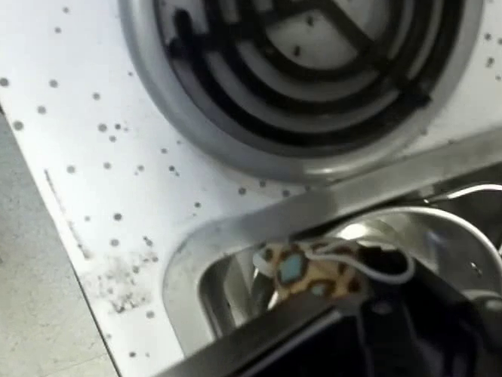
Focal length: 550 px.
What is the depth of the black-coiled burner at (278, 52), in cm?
19.7
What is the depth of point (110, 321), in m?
0.22
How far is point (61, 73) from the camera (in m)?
0.18
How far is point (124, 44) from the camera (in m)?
0.19
